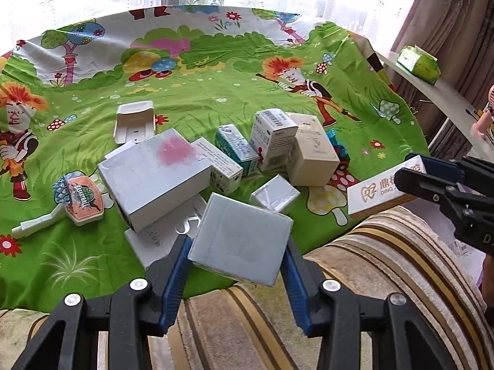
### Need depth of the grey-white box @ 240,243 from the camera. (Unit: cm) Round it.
10 cm

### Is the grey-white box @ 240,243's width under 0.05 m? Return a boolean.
true

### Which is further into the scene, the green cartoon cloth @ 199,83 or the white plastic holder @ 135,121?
the green cartoon cloth

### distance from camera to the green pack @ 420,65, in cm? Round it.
48 cm

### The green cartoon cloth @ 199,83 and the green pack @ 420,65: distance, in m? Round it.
0.66 m

